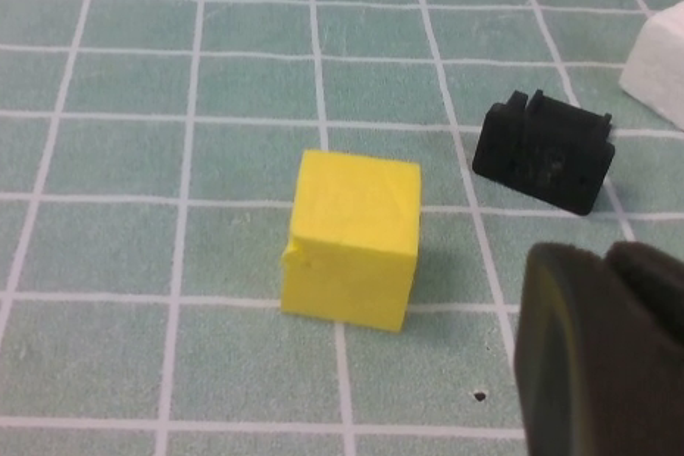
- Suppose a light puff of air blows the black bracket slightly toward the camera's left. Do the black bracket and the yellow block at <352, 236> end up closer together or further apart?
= closer together
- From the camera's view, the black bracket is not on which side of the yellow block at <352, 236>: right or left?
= left
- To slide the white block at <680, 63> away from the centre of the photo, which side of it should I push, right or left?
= left
